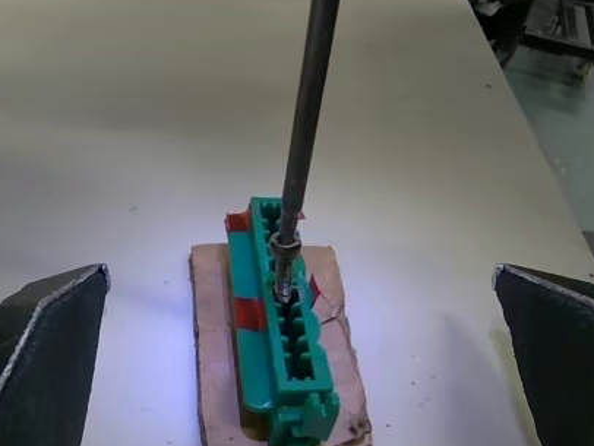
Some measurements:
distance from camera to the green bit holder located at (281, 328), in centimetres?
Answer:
I'd estimate 9.6 cm.
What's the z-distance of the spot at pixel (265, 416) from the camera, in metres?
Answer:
It's roughly 0.091 m from the lens.
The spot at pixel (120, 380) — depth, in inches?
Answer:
Maybe 3.9 in.
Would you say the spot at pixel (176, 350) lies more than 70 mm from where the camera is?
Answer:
yes
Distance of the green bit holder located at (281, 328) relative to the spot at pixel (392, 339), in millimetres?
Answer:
They're about 26 mm apart.
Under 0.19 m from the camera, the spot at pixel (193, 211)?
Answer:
yes
